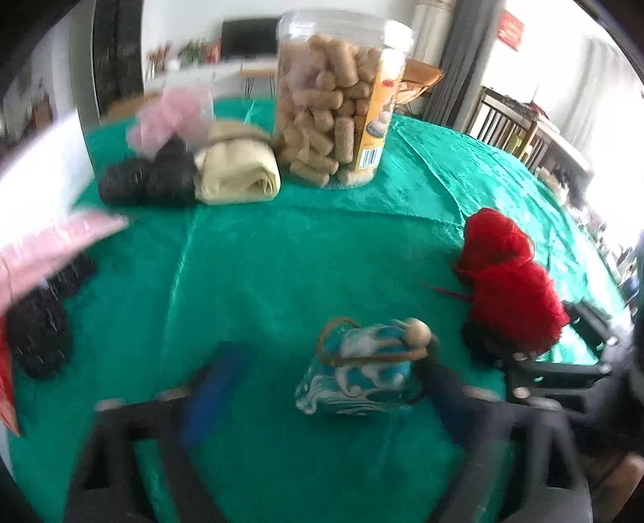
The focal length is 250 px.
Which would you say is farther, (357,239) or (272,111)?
(272,111)

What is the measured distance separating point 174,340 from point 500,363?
0.175 m

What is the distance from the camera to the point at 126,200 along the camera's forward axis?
148 mm

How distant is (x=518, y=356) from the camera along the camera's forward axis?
0.097 meters

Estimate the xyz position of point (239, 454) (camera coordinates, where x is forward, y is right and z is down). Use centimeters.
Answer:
(8.4, -3.8, 8.0)

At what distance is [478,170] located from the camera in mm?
312

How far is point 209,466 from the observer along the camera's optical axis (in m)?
0.078

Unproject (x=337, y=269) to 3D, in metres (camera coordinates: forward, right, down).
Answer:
(0.153, 0.007, -0.004)

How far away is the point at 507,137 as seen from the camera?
134.6 centimetres

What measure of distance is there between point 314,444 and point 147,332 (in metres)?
0.105

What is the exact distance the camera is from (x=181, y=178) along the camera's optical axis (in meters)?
0.146

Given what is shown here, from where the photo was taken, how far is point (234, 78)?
172.3 cm

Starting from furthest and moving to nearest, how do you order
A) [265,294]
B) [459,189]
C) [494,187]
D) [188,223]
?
[494,187] → [459,189] → [188,223] → [265,294]

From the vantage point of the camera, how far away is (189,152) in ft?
0.514

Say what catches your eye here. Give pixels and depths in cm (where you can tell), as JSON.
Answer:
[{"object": "pink packet", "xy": [52, 245]}, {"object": "white board", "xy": [40, 160]}, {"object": "cream folded cloth", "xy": [238, 172], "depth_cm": 15.1}, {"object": "teal patterned pouch", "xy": [354, 378], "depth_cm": 8.6}, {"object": "green tablecloth", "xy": [281, 262], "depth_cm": 15.0}, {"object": "pink net puff", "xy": [169, 117]}]

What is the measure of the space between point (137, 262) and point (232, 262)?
0.071 m

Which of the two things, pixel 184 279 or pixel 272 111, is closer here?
pixel 184 279

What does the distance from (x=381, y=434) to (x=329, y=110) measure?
20.4 cm
